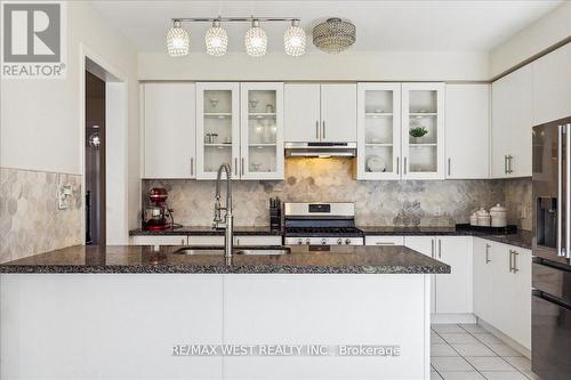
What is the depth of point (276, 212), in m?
4.320
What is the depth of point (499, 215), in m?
3.951
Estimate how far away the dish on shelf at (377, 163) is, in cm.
427.3
